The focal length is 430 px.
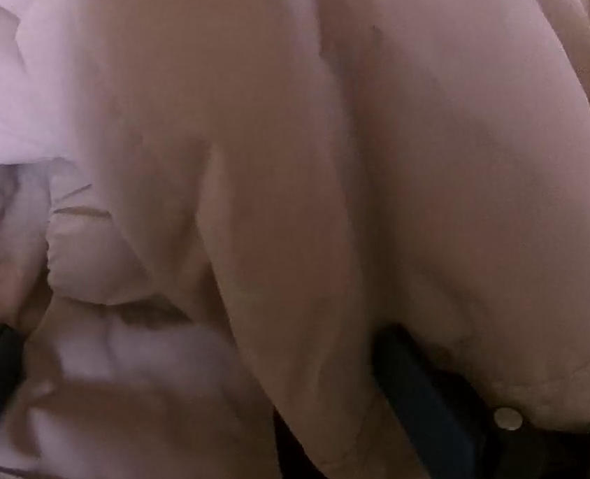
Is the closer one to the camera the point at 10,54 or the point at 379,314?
the point at 10,54

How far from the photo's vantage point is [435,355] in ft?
0.346

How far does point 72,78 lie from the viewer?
77mm

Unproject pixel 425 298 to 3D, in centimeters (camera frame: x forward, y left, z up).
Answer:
(10.4, -3.3, -1.5)

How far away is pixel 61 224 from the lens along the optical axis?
3.68 inches

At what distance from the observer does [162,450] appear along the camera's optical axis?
0.309 ft

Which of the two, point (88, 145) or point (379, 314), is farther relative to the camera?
point (379, 314)

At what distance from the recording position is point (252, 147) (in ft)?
0.276

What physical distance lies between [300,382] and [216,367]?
0.087 feet

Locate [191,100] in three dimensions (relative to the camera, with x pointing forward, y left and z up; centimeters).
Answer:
(8.0, 2.0, 2.7)

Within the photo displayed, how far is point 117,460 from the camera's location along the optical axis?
87 millimetres

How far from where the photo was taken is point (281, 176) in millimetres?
87

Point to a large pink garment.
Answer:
(266, 76)

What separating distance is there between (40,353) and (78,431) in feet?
0.074

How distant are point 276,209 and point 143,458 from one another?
0.222ft

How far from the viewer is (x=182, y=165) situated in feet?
0.273

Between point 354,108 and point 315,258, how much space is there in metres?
0.035

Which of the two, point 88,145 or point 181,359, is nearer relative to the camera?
point 88,145
